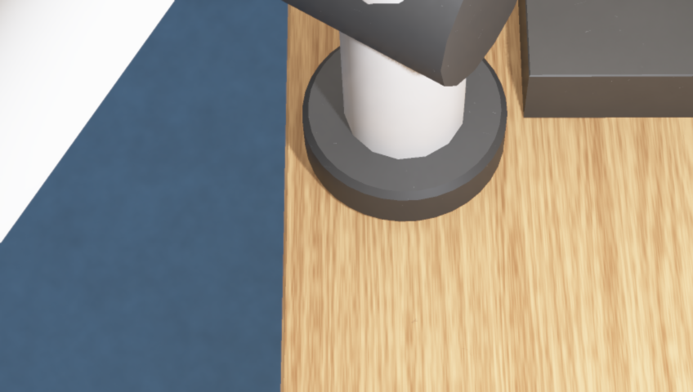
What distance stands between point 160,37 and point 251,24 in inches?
4.93

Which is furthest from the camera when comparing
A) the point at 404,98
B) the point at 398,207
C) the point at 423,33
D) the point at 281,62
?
the point at 281,62

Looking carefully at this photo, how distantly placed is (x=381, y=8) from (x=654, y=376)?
279 millimetres

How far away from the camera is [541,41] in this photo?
3.082 ft

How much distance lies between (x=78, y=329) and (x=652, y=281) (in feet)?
3.65

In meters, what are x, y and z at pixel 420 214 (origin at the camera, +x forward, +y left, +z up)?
(0.927, -0.045, -0.011)

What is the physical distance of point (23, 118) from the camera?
479 mm

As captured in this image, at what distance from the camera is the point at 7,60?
0.47 meters

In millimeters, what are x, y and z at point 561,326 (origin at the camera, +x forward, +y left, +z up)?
(902, -126, -76)

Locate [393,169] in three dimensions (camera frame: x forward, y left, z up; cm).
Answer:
(91.6, -2.8, 1.6)

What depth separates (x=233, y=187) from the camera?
1.99 m

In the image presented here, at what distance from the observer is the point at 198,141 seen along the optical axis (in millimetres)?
2020

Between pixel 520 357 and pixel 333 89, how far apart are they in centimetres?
19.9

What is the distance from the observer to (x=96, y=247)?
195.0 cm

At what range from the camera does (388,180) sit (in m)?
0.91

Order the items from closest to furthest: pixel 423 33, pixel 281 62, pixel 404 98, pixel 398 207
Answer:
pixel 423 33
pixel 404 98
pixel 398 207
pixel 281 62

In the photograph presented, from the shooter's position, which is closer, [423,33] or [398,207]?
[423,33]

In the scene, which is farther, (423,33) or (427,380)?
(427,380)

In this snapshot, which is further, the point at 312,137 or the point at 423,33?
the point at 312,137

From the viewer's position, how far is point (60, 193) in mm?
1989

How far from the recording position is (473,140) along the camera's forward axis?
92.4 centimetres

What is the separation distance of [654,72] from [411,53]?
0.691 ft

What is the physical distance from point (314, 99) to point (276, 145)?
1074mm
